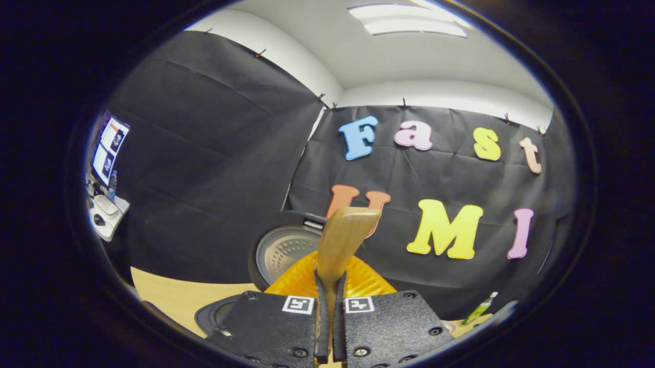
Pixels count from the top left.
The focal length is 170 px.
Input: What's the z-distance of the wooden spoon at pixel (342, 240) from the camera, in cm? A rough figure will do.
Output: 10cm.
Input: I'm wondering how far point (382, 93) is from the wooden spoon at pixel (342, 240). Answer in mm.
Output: 2267mm.
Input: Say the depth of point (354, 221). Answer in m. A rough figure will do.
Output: 0.10m.
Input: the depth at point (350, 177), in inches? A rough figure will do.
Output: 36in.
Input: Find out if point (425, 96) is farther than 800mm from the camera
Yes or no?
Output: Yes.
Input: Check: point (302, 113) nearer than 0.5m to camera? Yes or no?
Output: No.
